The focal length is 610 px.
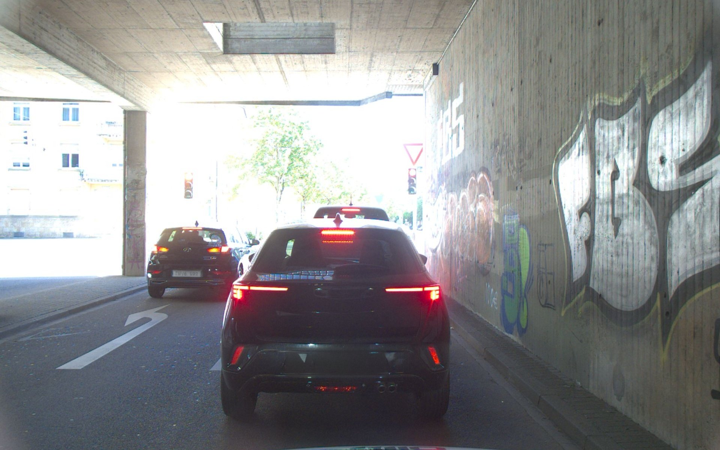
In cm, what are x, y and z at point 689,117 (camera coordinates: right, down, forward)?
(208, -64, 389)

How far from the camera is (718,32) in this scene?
11.8 feet

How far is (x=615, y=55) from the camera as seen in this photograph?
4968 mm

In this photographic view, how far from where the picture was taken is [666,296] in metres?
4.13

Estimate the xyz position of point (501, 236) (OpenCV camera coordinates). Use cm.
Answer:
(189, 20, 839)

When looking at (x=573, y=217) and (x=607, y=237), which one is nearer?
(x=607, y=237)

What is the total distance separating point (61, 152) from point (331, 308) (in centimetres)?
4897

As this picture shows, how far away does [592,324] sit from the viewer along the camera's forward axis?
536 cm

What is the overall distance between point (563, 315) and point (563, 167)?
1411 millimetres

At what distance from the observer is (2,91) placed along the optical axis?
8.71m

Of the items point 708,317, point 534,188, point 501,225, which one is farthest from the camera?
point 501,225

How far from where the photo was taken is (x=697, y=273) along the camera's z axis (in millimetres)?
3821

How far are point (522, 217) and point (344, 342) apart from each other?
152 inches

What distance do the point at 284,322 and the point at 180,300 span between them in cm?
789

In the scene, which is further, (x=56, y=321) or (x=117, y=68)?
(x=117, y=68)

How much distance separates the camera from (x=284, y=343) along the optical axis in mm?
4216

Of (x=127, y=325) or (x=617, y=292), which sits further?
(x=127, y=325)

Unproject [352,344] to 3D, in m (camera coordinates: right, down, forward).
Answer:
(-0.10, 0.81, 4.20)

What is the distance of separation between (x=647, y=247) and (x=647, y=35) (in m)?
1.48

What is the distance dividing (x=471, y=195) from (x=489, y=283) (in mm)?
1842

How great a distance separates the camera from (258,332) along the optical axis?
169 inches

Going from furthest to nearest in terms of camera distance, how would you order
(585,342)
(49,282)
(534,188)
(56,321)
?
(49,282)
(56,321)
(534,188)
(585,342)

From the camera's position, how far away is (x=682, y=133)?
3.96 metres
